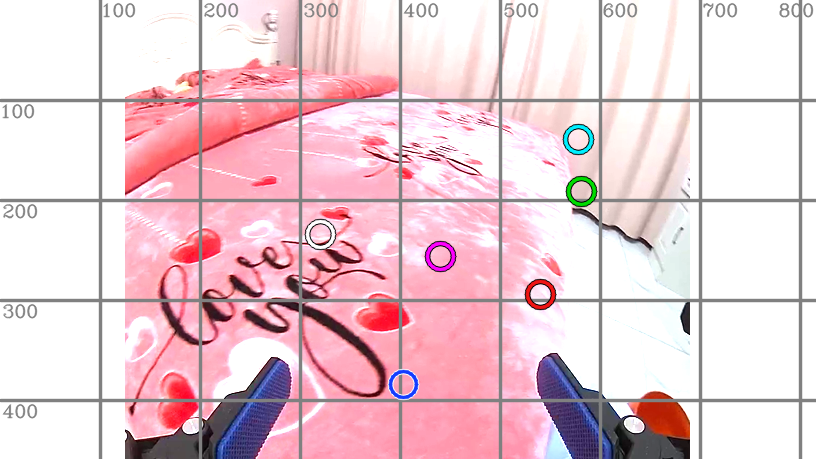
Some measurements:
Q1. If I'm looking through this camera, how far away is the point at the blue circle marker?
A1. 25.0 centimeters.

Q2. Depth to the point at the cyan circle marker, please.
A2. 166.1 centimeters.

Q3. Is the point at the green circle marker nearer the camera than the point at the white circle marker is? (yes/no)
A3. No.

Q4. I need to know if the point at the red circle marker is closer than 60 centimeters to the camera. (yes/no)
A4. Yes.

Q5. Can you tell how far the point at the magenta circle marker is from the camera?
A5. 42.2 centimeters.

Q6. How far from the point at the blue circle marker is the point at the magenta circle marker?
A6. 20.5 centimeters.

